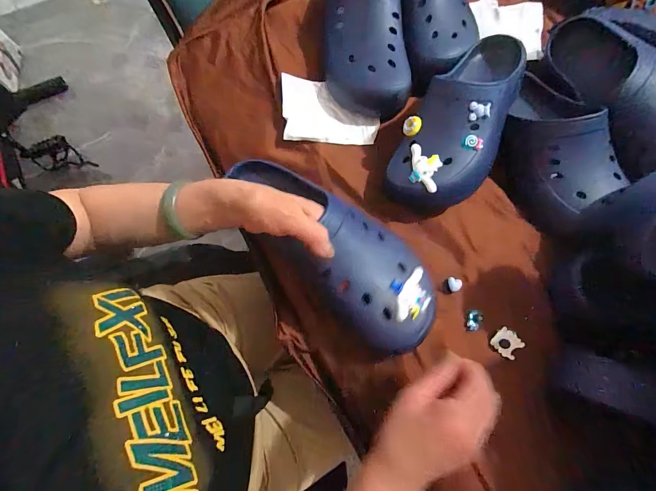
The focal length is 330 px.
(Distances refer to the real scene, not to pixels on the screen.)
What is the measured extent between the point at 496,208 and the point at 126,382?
0.455 meters

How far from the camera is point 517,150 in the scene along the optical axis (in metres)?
0.436

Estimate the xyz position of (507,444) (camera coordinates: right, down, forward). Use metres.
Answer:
(0.204, 0.226, 0.381)

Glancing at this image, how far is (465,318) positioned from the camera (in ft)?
1.337

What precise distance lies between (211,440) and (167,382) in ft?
0.219

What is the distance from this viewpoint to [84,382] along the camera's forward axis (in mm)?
225

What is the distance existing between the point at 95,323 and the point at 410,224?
353 millimetres

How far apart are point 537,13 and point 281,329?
0.646 metres

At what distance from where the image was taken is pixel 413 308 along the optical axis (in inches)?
13.51

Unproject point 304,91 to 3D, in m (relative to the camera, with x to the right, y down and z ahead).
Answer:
(-0.035, -0.231, 0.498)

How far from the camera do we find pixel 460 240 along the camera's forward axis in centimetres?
43.8

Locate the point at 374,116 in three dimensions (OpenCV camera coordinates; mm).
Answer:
(70, -193, 497)

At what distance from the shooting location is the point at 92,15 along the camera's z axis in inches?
53.90

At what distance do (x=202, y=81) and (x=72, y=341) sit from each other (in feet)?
1.481

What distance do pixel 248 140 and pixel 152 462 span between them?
0.440m

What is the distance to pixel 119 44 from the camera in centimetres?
134.2

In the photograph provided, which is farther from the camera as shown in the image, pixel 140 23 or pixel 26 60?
pixel 140 23

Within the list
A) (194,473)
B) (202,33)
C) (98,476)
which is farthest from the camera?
(202,33)

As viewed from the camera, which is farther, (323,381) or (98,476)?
(323,381)

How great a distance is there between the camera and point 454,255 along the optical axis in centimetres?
43.1

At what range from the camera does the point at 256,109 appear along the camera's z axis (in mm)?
529

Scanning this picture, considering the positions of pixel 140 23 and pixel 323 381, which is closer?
pixel 323 381

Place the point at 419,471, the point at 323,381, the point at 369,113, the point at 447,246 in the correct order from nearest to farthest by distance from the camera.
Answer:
the point at 419,471, the point at 323,381, the point at 447,246, the point at 369,113
